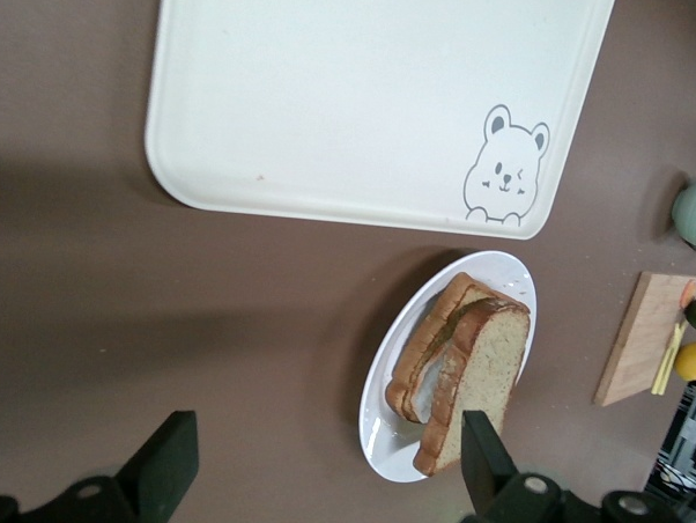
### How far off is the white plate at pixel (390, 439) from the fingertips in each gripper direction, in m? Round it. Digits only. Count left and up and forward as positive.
(-0.04, -0.12, 0.22)

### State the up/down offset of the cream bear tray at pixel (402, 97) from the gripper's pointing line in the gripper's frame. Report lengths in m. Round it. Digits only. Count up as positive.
0.15

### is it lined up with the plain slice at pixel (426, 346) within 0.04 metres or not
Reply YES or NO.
NO

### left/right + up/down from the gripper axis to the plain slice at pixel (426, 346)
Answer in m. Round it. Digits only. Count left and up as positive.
(-0.06, -0.03)

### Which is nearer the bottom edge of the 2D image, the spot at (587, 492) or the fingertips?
the spot at (587, 492)

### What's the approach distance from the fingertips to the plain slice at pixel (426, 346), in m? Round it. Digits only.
0.20

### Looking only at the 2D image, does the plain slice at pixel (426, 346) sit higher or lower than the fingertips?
higher

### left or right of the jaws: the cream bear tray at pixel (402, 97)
right

